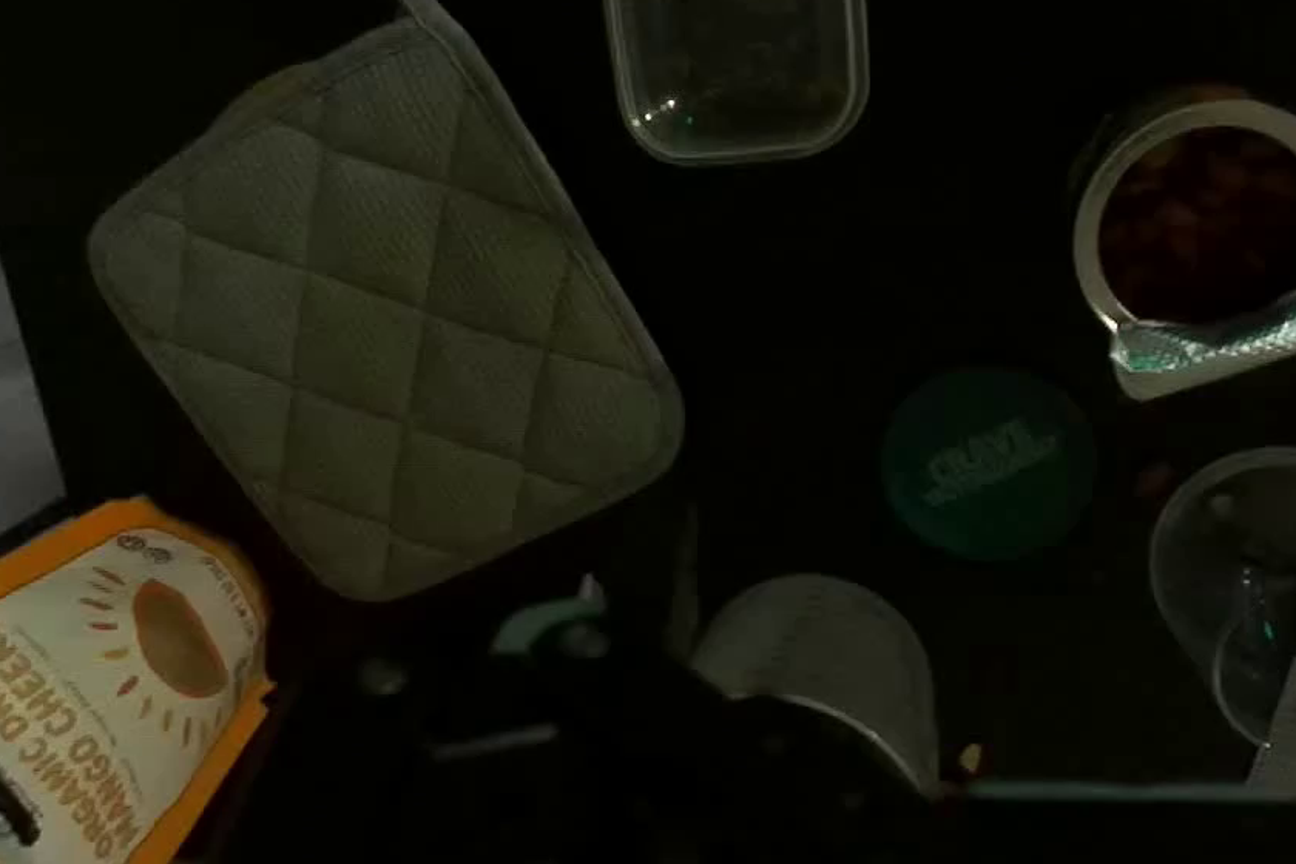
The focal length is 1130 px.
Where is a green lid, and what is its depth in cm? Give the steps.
Position in the image: (988, 446)
Edges: (883, 465), (1093, 465)
Size in pixels = 1093 − 883 = 210 px
Real size ≈ 8.5 cm
Depth = focal length × real size / size in pixels = 1130 × 8.5 / 210 = 45.7 cm
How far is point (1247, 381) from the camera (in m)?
0.44
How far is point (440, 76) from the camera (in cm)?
43.0
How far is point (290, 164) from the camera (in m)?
0.45
